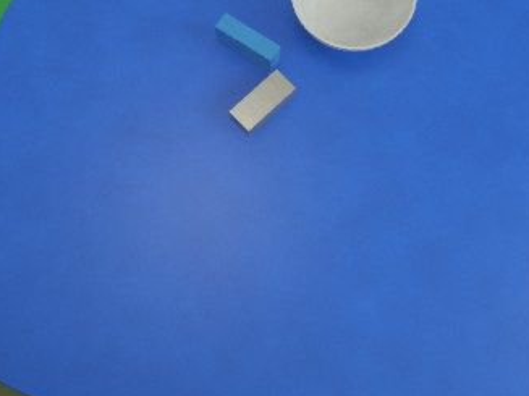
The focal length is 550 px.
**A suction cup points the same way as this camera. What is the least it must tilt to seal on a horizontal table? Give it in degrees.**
9°

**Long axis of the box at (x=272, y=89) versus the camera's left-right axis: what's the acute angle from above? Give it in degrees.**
44°

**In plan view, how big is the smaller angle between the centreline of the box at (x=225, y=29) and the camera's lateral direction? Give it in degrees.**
33°

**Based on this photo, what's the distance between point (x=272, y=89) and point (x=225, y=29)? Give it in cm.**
10.6 cm

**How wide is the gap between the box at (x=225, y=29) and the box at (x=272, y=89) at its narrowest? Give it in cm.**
0.9 cm

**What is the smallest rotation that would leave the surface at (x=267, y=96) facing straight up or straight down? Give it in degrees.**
0°

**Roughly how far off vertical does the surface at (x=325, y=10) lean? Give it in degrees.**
90°

